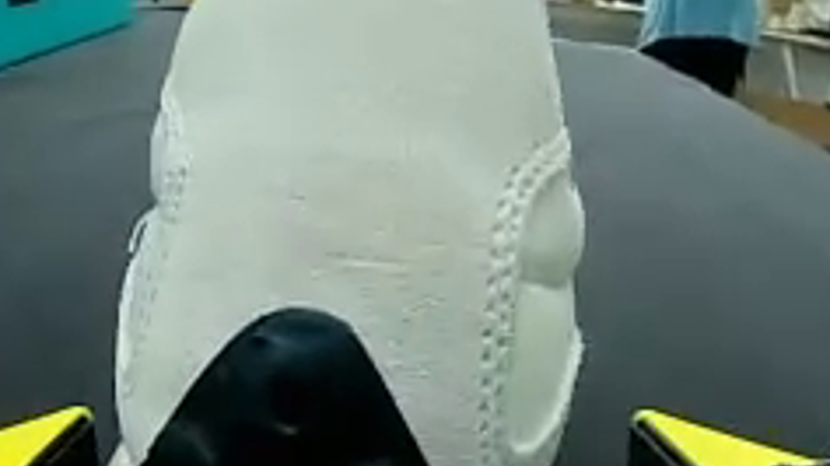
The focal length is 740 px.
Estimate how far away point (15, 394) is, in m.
0.170
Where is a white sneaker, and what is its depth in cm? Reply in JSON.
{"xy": [355, 145], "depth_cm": 8.5}
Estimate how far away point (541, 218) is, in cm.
8.9
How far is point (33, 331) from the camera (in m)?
0.201
